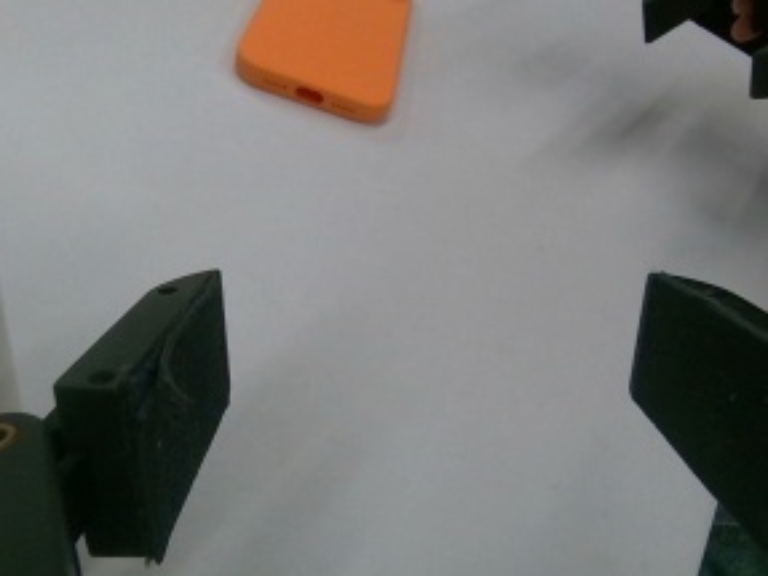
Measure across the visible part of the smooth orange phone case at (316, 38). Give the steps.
Actual size ≈ 7.9 cm
Endpoints: (247, 27), (403, 53)
Apparent size = √((403 − 247)² + (53 − 27)²) = 158 px
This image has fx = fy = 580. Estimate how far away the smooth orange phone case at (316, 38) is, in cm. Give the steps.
Distance = focal length × actual size / apparent size = 580 × 7.9 / 158 = 29.0 cm
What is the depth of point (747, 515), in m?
0.08
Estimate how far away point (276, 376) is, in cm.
18.4
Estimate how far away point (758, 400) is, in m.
0.07
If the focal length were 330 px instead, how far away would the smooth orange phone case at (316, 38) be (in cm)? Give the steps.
Distance = focal length × actual size / apparent size = 330 × 7.9 / 158 = 16.5 cm
